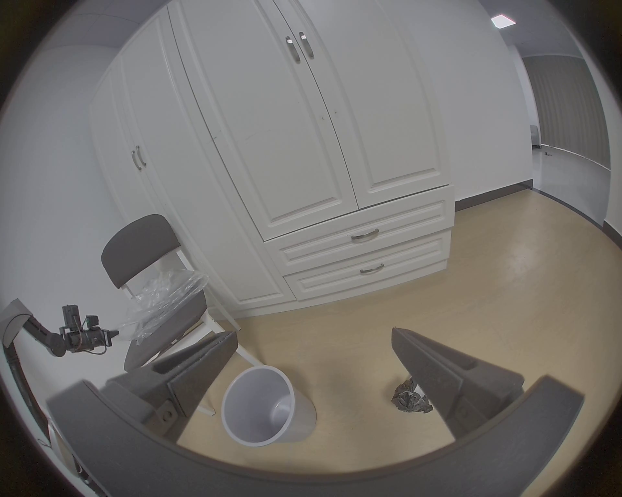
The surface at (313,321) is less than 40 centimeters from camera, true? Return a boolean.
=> false
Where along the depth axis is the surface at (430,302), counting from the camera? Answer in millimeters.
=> 628 millimeters, roughly.
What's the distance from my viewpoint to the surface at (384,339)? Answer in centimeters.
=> 58.7 centimeters or so.
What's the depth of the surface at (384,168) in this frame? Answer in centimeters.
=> That's 51.6 centimeters.
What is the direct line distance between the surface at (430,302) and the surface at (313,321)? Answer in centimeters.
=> ~55.9 centimeters
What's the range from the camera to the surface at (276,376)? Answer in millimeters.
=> I'd say 418 millimeters.
